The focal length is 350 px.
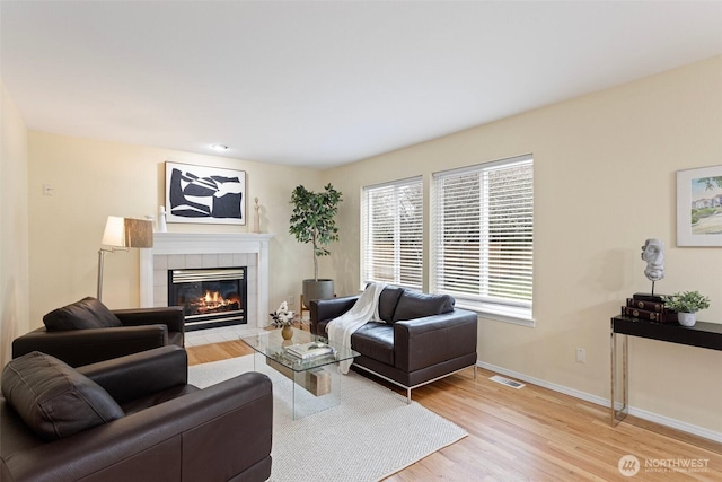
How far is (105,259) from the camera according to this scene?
4.30m

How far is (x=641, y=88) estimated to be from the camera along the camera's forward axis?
269cm

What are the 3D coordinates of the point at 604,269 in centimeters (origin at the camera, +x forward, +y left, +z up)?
(287, -200, -23)

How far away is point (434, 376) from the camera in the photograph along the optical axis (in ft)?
9.96

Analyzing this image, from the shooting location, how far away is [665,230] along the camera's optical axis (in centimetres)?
258

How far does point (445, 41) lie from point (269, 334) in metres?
3.01

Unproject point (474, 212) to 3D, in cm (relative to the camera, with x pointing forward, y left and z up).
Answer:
(390, -127, 32)

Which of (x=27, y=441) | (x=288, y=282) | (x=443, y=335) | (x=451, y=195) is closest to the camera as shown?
(x=27, y=441)

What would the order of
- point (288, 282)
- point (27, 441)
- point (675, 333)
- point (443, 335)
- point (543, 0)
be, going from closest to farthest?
point (27, 441)
point (543, 0)
point (675, 333)
point (443, 335)
point (288, 282)

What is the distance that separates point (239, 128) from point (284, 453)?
3.17 m

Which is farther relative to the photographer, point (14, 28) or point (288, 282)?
point (288, 282)

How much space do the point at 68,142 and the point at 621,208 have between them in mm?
5725

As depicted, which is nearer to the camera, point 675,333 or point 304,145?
point 675,333

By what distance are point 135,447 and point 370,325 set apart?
2.65 metres

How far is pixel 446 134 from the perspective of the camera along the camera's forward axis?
13.3 feet

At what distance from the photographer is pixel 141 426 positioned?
4.19ft

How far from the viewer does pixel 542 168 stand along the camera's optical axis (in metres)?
3.28

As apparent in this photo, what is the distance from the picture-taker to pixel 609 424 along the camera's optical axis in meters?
2.55

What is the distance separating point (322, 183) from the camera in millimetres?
6227

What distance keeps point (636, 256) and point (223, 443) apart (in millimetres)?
3078

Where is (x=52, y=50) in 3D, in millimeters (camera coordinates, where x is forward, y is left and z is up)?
(2270, 2007, 1240)

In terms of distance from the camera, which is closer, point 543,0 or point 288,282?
point 543,0

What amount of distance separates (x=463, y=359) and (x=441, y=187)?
6.64ft
